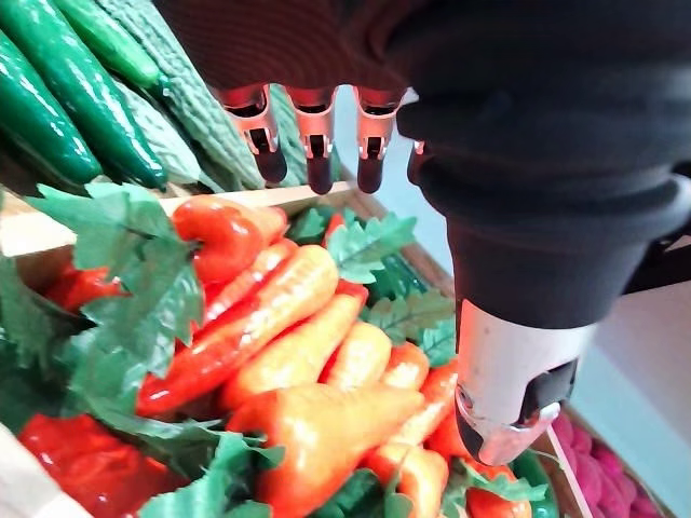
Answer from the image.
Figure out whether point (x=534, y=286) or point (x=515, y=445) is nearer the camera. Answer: point (x=534, y=286)
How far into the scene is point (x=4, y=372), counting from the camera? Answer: 11.5 cm
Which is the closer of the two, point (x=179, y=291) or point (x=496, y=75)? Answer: point (x=496, y=75)
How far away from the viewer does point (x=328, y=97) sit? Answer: 13.0 cm
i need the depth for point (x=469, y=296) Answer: 8.2 cm
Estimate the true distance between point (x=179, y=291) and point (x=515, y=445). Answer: 14.3 cm
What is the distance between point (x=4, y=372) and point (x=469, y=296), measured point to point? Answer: 16.0 cm
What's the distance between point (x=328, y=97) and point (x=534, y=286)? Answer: 10.6 cm
